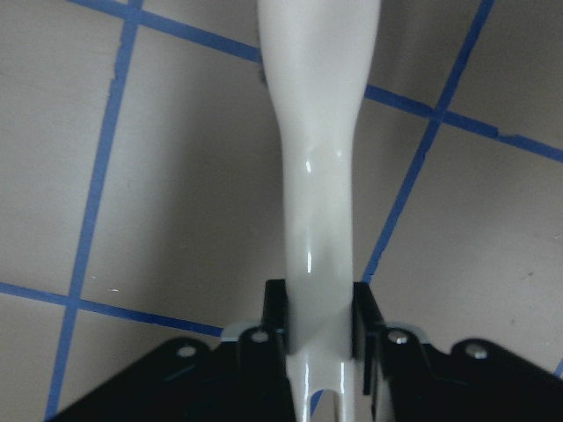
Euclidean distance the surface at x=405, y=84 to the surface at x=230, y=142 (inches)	5.6
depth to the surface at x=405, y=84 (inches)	12.5
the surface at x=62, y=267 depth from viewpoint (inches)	13.4
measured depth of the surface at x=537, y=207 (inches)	14.3
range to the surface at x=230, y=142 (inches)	12.6
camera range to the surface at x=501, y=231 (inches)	14.4
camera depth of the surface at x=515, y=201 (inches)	14.1
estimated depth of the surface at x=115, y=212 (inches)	12.9
